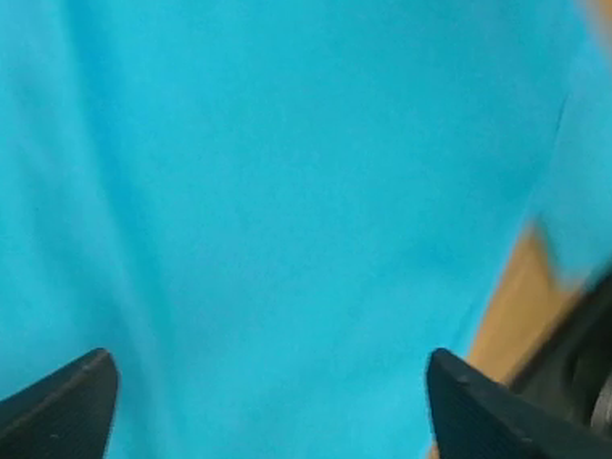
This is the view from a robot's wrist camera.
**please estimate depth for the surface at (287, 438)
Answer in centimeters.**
Roughly 29.9 cm from the viewpoint.

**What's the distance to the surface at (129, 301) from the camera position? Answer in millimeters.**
Estimated at 278 mm.

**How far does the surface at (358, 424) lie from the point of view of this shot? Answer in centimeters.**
Estimated at 32.1 cm.

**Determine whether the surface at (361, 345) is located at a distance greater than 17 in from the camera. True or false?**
False

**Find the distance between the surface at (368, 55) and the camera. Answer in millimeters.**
Somewhere near 390 mm.

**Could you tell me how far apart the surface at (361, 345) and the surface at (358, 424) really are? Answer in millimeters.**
41 mm or so.

